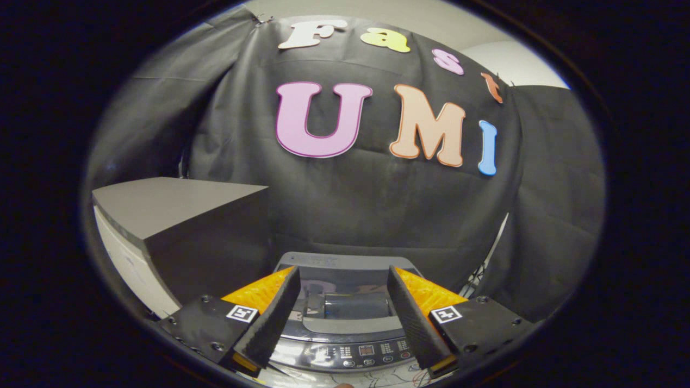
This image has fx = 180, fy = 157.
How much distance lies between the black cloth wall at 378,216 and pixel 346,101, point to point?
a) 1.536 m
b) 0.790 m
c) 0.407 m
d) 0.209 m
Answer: c
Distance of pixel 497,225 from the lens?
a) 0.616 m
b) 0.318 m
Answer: a
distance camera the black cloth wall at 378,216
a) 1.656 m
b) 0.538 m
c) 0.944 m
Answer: b
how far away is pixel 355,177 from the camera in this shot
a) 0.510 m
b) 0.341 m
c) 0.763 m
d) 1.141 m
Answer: a
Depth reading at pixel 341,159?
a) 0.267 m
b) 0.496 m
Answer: b
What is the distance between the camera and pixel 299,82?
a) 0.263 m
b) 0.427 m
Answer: b
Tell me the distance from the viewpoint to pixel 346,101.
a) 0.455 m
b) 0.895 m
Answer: a
